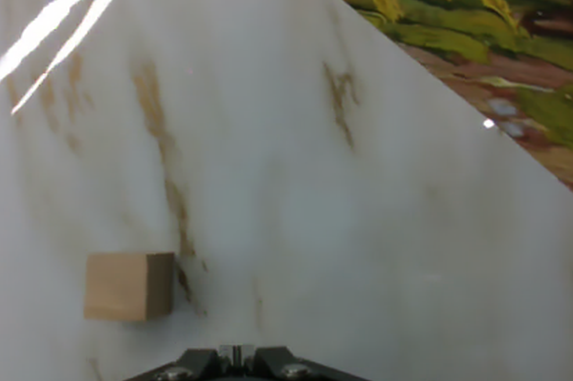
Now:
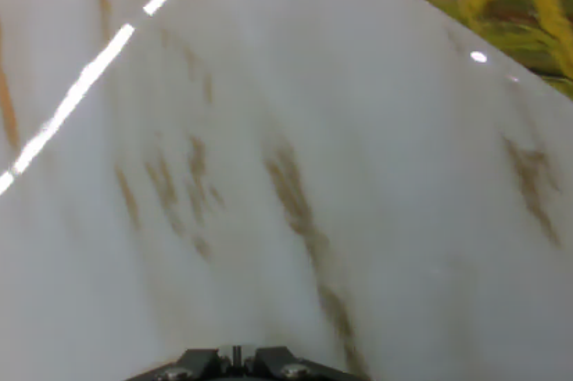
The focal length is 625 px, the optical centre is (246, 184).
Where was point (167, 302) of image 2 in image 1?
[41, 192]
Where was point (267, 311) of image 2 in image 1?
[122, 201]
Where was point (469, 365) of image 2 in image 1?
[280, 250]
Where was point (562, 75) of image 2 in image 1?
[375, 10]
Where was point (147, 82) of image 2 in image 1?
[39, 1]
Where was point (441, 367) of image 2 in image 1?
[258, 252]
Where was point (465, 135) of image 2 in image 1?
[294, 57]
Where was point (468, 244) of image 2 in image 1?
[288, 150]
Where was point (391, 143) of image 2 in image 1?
[235, 62]
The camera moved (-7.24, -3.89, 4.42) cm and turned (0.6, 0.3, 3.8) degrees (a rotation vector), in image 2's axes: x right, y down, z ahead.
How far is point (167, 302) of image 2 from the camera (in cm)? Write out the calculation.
In image 1: (41, 192)
Lens distortion: small
With the camera's turn undone = (41, 192) rotated by (-0.6, -0.3, -3.8) degrees = (39, 212)
Disparity in x = 39 − 167 = -128 px
Pixels from centre = 39 − 246 = -207 px
Depth = (focal length × move right − pixels from centre × move ahead) / disparity = (625 × (-7.24) − (-207) × 4.42) / (-128) = (-4525 − (-914.94)) / (-128) = -3610.06 / (-128) = 28.2 cm
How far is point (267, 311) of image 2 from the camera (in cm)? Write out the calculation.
In image 1: (122, 201)
Lens distortion: small
With the camera's turn undone = (122, 201) rotated by (-0.6, -0.3, -3.8) degrees = (120, 216)
Disparity in x = 120 − 267 = -147 px
Pixels from centre = 120 − 246 = -126 px
Depth = (focal length × move right − pixels from centre × move ahead) / disparity = (625 × (-7.24) − (-126) × 4.42) / (-147) = (-4525 − (-556.92)) / (-147) = -3968.08 / (-147) = 27.0 cm
